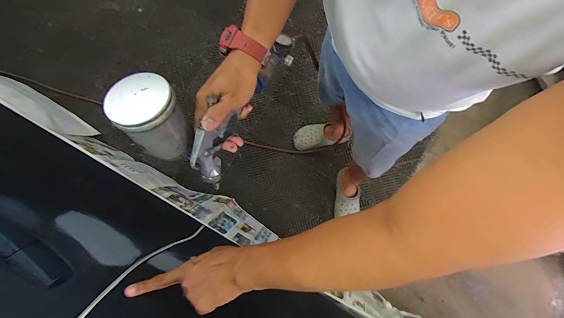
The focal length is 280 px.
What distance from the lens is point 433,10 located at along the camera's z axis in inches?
9.45

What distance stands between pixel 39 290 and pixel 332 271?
0.382 m

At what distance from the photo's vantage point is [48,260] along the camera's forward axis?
15.47 inches

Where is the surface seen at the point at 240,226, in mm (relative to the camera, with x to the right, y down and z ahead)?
(-167, 273, 1121)

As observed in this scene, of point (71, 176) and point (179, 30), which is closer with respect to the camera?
point (71, 176)

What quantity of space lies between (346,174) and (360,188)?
0.473 feet

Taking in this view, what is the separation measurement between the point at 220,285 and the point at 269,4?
1.315ft

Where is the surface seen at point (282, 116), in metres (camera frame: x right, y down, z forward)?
(0.001, -0.223, 1.451)

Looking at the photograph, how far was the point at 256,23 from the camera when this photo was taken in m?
0.394

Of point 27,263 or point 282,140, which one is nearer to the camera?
point 27,263

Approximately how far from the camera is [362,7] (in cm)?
34.2

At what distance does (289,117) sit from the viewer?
4.780 ft

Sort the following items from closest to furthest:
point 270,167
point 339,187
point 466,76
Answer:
point 466,76 → point 339,187 → point 270,167

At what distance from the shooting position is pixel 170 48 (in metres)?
1.516

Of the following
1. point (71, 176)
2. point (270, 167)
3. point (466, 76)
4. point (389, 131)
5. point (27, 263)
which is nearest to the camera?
point (466, 76)

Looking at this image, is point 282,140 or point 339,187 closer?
point 339,187

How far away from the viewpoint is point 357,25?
1.220 feet

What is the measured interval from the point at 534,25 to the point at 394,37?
148mm

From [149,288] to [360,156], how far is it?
2.244ft

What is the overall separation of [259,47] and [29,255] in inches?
16.92

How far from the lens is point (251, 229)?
3.756 ft

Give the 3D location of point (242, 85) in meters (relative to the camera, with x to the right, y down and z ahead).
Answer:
(-0.057, -0.105, 0.399)

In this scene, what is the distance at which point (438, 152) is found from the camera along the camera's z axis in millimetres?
1384
